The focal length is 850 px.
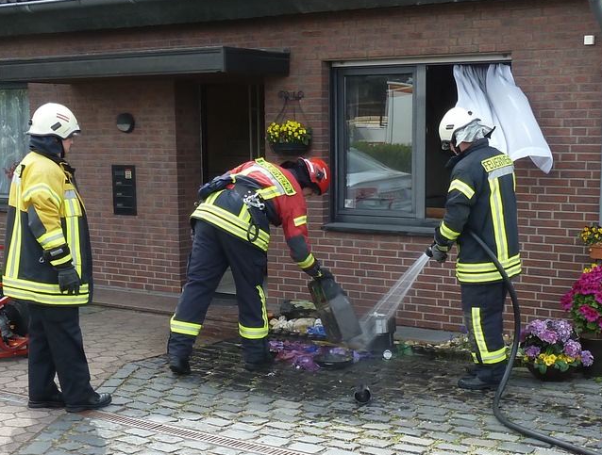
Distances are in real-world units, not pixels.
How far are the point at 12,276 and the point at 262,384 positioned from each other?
1.99 meters

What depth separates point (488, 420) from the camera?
5528 mm

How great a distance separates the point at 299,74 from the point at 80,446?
430 cm

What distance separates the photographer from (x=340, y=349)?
22.6ft

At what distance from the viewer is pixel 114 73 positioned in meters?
8.22

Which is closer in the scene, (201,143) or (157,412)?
(157,412)

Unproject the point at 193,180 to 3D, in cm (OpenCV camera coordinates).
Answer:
(-118, -52, 936)

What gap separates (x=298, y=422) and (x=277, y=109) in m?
3.72

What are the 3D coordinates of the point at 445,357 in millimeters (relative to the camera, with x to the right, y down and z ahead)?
(1195, 1074, 7031)

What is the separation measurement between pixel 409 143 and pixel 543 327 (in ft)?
7.78

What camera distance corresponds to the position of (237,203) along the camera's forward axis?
642 centimetres

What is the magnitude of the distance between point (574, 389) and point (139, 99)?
5.52m

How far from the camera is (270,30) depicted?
8306mm

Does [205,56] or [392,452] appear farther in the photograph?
[205,56]

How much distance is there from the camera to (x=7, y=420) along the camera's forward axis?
18.6 feet

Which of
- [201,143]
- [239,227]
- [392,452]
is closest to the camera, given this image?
[392,452]

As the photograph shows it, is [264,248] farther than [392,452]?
Yes

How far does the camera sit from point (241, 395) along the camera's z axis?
618cm

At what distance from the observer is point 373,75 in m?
8.06

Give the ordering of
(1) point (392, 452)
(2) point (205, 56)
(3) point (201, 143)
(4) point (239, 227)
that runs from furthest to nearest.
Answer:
(3) point (201, 143) > (2) point (205, 56) > (4) point (239, 227) > (1) point (392, 452)

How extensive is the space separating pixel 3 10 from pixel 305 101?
3835mm

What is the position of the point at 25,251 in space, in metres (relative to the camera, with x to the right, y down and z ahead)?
(-1.83, 0.16, 5.66)

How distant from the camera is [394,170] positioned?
26.6ft
